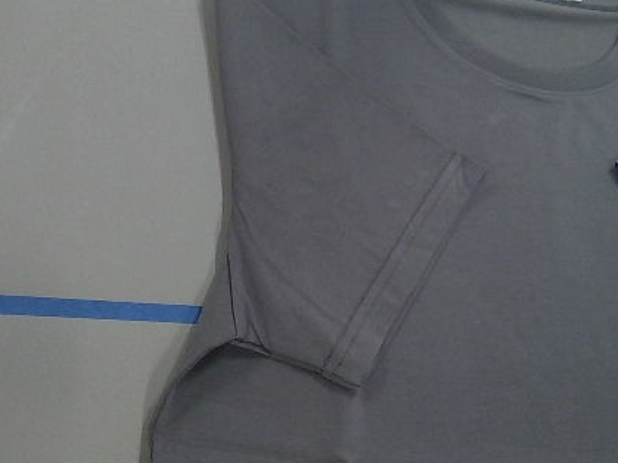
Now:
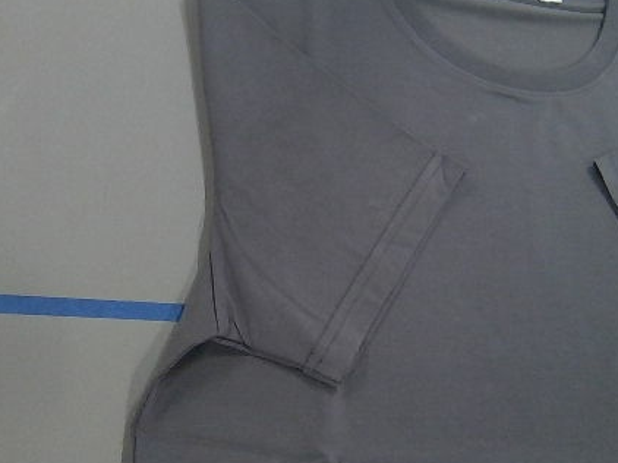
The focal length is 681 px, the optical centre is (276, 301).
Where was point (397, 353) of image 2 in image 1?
[417, 357]
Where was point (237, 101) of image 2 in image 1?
[255, 101]
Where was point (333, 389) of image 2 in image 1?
[352, 392]
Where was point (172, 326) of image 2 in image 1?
[189, 328]
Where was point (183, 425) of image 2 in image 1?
[201, 429]
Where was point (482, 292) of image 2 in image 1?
[503, 294]
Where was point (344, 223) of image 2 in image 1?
[363, 224]
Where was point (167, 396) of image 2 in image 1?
[185, 399]
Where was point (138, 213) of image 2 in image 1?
[155, 214]
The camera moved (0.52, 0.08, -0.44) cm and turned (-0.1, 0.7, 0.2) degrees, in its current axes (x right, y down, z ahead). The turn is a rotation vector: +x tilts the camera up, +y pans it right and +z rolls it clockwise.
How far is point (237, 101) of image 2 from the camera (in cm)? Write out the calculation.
Same point in image 1: (255, 101)
Lens distortion: small
With the camera's turn undone = (255, 101) rotated by (0.1, -0.7, -0.2) degrees = (246, 100)
Parallax in x = 246 - 237 = 9 px, too small to triangulate
Estimated depth ~ 41.6 cm
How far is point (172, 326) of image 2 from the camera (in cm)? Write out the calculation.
Same point in image 1: (189, 328)
Lens distortion: small
With the camera's turn undone = (189, 328) rotated by (0.1, -0.7, -0.2) degrees = (181, 327)
Parallax in x = 181 - 172 = 9 px, too small to triangulate
Estimated depth ~ 36.9 cm
